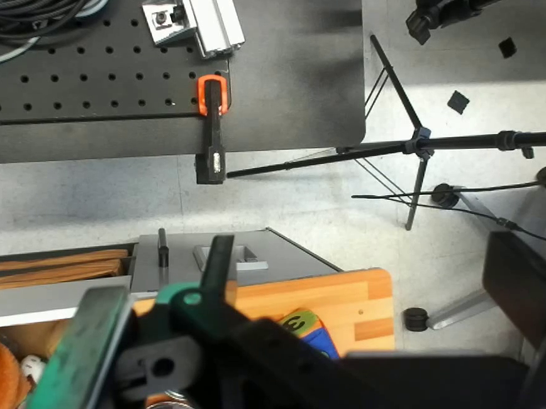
distance camera to the spot at <5, 329>: 64.5 centimetres
far object the spot at <23, 119> vs the spot at <439, 100>: the spot at <439, 100>
closer to viewer the spot at <100, 332> vs the spot at <475, 257>: the spot at <100, 332>
the spot at <510, 209> to the spot at <10, 97> straight line: 142.6 centimetres
lens-to-spot at <510, 209> distance: 147.8 centimetres
the spot at <10, 97> range from camera: 56.9 centimetres
